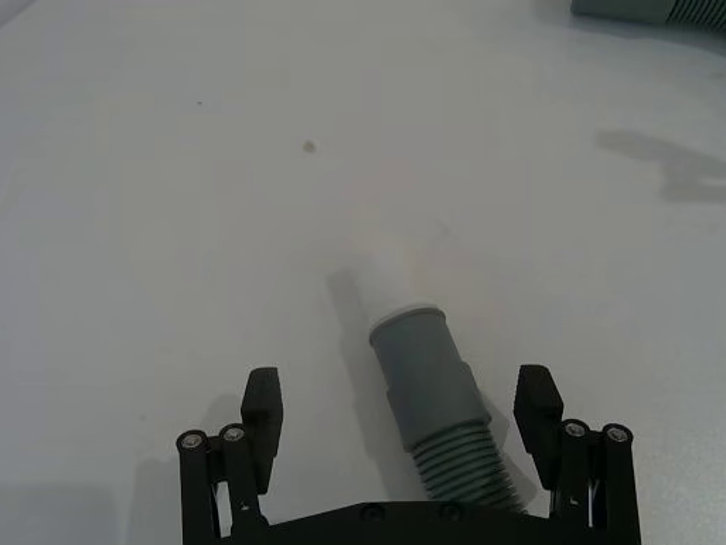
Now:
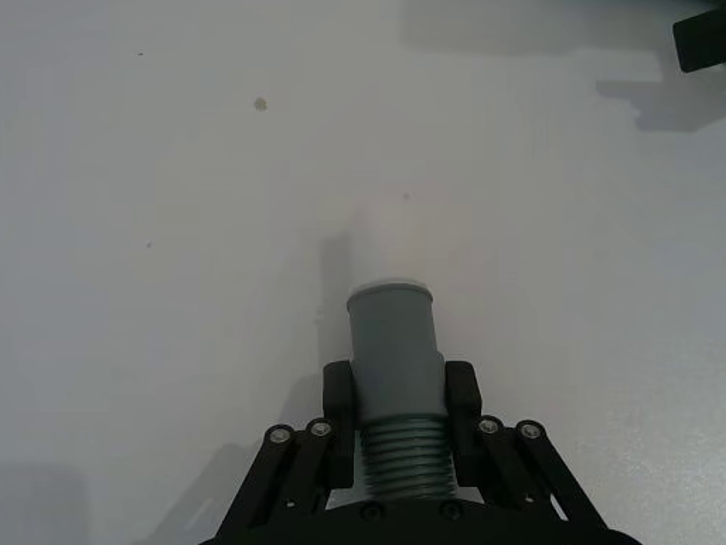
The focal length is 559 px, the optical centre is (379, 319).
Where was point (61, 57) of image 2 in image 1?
[131, 111]
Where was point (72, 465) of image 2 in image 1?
[144, 483]
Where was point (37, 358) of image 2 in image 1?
[112, 385]
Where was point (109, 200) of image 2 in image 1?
[175, 240]
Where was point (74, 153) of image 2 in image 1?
[143, 198]
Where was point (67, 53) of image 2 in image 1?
[136, 107]
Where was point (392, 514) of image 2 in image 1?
on the gripper
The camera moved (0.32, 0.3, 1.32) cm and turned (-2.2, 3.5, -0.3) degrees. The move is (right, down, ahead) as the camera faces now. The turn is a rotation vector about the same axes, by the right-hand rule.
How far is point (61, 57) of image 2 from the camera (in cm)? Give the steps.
Match in image 1: (131, 111)
Lens distortion: small
Without the rotation = (131, 111) rotated by (2.2, -3.5, 0.3) degrees = (86, 78)
Disparity in x = 86 − 61 = 25 px
Pixels from centre = 86 − 379 = -293 px
Depth = (focal length × move right − pixels from centre × move ahead) / disparity = (559 × 0.32 − (-293) × 1.32) / 25 = (178.88 − (-386.76)) / 25 = 565.64 / 25 = 22.6 cm
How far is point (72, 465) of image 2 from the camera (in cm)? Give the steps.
Match in image 1: (144, 483)
Lens distortion: small
Without the rotation = (144, 483) rotated by (2.2, -3.5, 0.3) degrees = (105, 463)
Disparity in x = 105 − 72 = 33 px
Pixels from centre = 105 − 379 = -274 px
Depth = (focal length × move right − pixels from centre × move ahead) / disparity = (559 × 0.32 − (-274) × 1.32) / 33 = (178.88 − (-361.68)) / 33 = 540.56 / 33 = 16.4 cm
